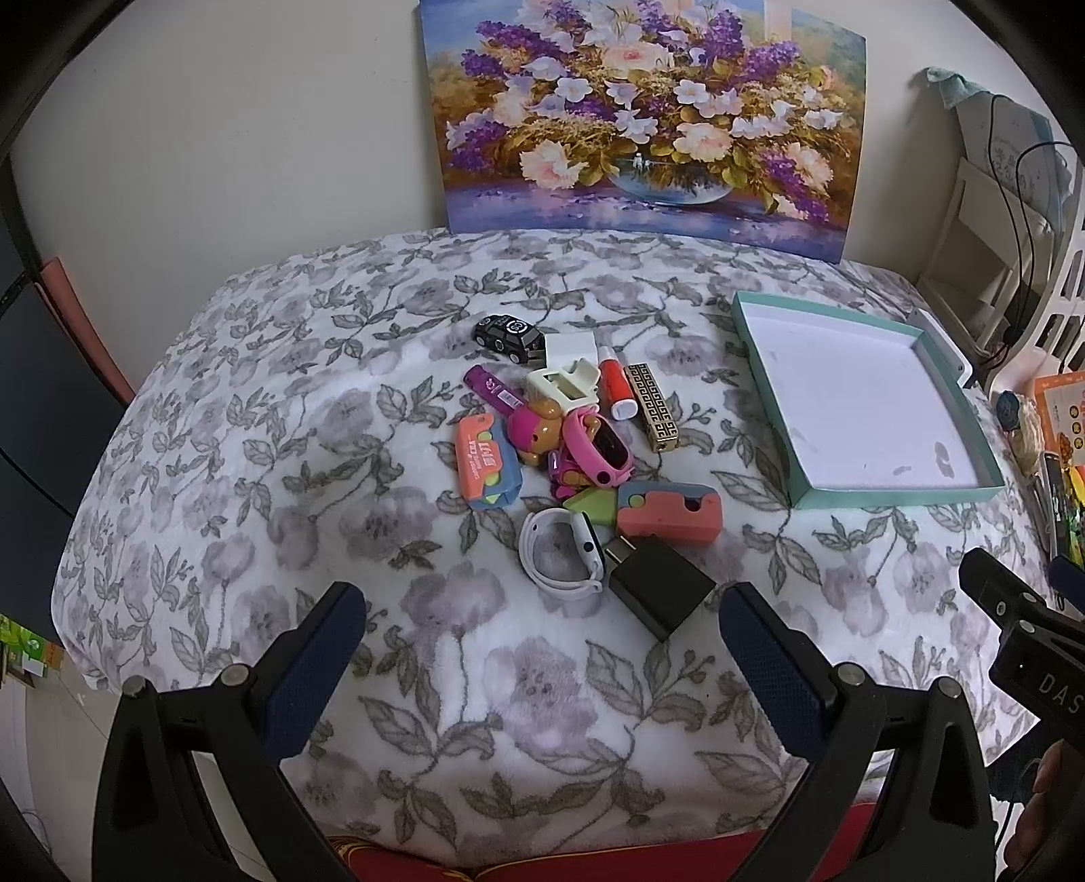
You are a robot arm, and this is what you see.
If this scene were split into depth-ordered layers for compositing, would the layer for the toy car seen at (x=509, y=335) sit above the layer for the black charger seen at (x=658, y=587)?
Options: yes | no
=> no
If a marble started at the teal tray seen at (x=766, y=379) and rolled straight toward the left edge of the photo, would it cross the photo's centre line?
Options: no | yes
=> yes
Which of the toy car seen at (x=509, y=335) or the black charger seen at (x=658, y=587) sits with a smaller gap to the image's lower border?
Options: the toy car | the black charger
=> the black charger
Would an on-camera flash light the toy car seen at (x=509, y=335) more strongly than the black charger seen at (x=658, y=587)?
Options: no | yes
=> no
